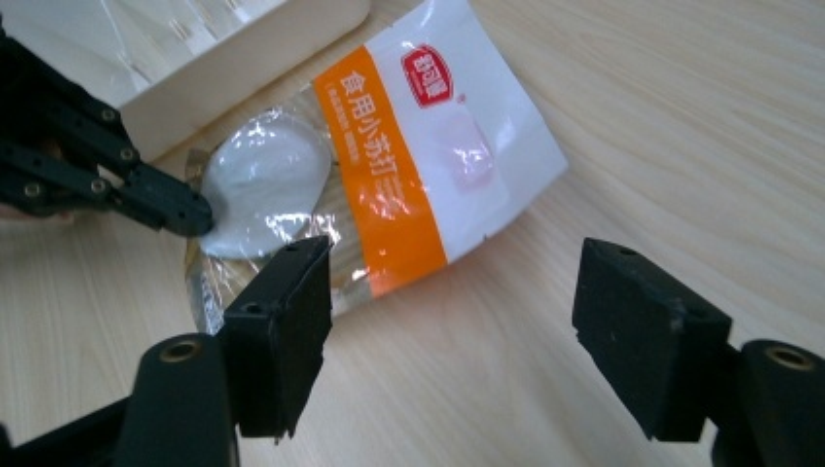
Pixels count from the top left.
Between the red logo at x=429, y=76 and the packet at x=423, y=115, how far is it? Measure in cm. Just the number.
2.5
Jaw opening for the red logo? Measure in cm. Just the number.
2.1
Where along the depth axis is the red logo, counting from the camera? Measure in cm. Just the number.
22.2
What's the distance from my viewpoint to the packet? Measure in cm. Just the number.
21.3
